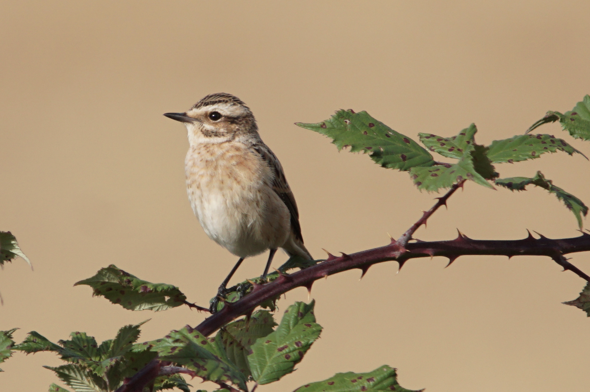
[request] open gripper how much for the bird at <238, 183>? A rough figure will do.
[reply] 49 mm
